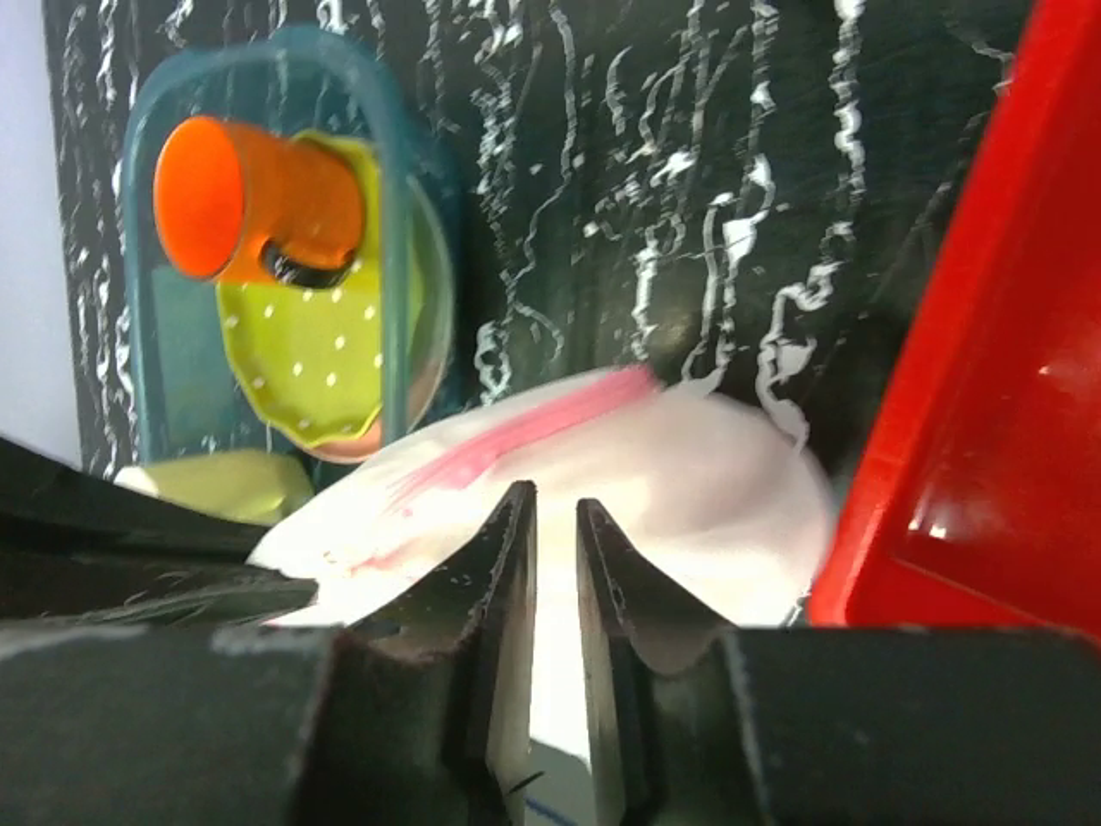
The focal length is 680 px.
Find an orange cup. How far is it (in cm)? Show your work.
Pixel: (224, 219)
Opposite edges: (153, 188), (364, 230)
Span in pixels = √((364 − 153)² + (230 − 188)²) = 215 px
Physical span ≈ 11.8 cm
Depth = focal length × physical span / span in pixels = 680 × 11.8 / 215 = 37.3 cm
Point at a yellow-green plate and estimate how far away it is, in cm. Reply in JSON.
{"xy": [303, 348], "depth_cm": 45.8}
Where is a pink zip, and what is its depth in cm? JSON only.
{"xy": [453, 472], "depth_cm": 18.2}
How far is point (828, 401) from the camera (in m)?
0.306
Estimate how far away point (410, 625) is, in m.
0.077
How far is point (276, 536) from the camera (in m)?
0.193
